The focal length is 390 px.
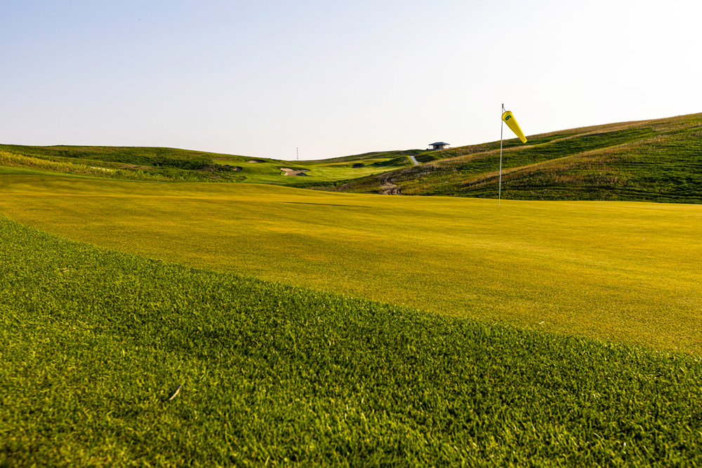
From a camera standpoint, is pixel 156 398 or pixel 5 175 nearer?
pixel 156 398

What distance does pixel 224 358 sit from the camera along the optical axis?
370 cm

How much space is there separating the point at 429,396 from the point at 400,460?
2.45 feet

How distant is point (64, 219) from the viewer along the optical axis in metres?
10.9

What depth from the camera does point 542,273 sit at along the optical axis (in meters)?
6.75

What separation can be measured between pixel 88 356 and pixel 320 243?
575 centimetres

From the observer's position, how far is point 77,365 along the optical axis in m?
3.35

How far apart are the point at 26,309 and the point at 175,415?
2829mm

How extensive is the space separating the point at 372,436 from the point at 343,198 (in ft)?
85.6

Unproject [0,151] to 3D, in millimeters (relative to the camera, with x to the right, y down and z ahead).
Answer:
(-38351, -8983, 42750)

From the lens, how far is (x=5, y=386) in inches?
117

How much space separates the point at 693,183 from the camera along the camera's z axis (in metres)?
39.4

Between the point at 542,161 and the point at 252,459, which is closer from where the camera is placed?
the point at 252,459

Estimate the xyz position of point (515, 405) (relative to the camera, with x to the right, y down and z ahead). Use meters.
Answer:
(1.30, 1.36, 3.09)

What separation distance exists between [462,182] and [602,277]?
51742 millimetres

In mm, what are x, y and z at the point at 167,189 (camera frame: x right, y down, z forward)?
(-13451, -3292, 28641)

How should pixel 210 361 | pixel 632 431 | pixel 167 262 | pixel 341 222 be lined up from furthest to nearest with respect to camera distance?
1. pixel 341 222
2. pixel 167 262
3. pixel 210 361
4. pixel 632 431

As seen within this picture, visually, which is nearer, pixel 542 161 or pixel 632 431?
pixel 632 431

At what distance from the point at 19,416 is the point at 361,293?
11.9 feet

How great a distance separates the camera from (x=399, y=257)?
25.4 feet

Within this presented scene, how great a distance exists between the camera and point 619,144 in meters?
67.3

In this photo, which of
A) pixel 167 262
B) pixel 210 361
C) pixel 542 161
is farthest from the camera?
pixel 542 161

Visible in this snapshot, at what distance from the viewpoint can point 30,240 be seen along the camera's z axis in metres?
7.43
